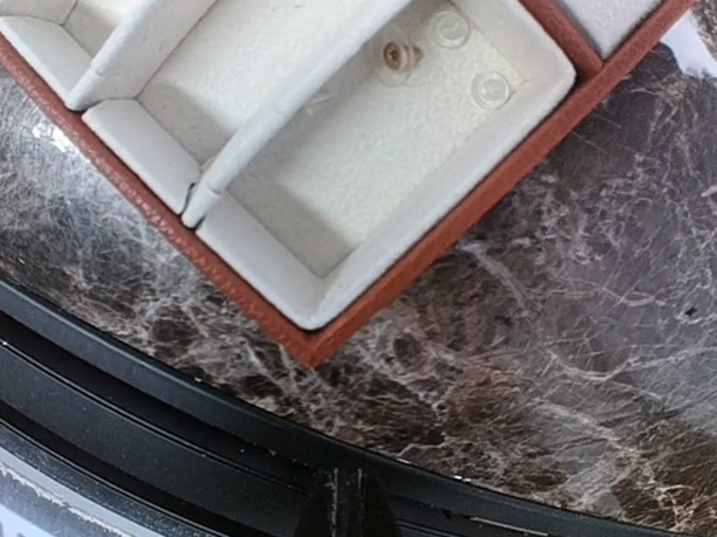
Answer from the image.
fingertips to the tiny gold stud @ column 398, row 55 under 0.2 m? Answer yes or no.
Yes
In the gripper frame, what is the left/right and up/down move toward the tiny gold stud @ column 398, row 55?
Right by 0.008 m and up by 0.085 m
